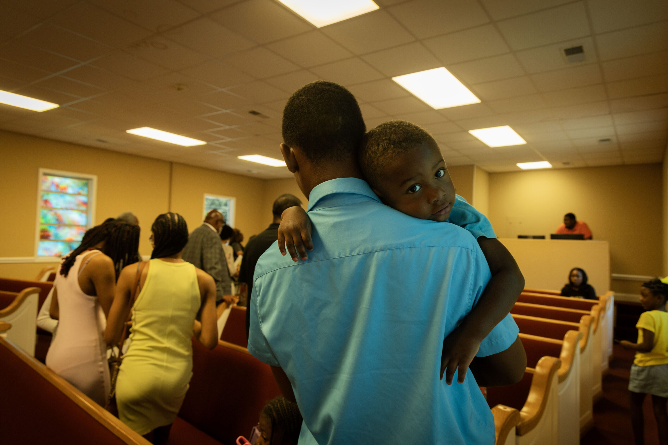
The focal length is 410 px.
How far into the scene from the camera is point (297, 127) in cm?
78

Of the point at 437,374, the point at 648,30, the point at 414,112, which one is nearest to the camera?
the point at 437,374

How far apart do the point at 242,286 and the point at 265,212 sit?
8.55 meters

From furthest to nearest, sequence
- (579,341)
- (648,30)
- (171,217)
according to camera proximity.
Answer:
(648,30) → (579,341) → (171,217)

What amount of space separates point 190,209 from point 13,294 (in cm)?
667

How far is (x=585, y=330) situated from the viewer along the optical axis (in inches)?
118

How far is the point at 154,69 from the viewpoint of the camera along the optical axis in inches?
174

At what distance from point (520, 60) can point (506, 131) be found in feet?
9.23

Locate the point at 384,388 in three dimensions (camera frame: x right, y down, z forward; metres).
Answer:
(0.08, 0.28, 0.68)

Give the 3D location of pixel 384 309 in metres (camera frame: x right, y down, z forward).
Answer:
(0.08, 0.14, 0.67)

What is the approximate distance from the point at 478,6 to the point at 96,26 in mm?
3160

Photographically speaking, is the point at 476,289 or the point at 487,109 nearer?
the point at 476,289

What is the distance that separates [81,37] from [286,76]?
1.93m

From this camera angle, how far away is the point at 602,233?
945 cm

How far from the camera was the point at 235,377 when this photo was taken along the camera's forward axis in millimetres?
2104

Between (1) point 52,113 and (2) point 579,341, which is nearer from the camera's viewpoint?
(2) point 579,341

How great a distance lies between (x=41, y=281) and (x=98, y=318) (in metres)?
3.42

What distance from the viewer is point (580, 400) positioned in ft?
10.6

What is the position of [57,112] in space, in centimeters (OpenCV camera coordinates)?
(-415, -165, 612)

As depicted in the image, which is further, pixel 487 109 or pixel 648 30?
pixel 487 109

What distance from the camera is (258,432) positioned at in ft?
4.13

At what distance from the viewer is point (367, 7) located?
3127 mm

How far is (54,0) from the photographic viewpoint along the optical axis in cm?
312
